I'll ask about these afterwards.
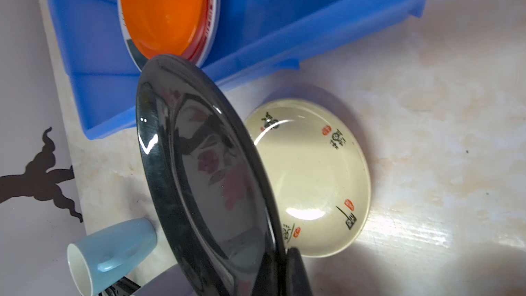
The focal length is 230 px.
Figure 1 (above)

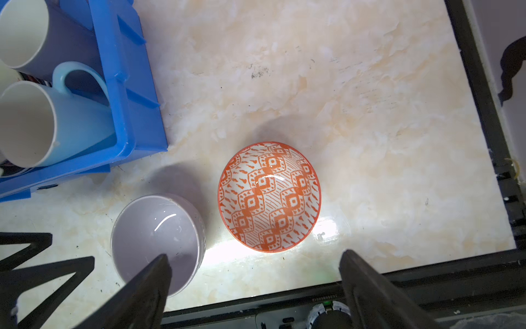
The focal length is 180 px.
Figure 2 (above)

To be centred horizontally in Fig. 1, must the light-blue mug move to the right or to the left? right
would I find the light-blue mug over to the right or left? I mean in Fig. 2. left
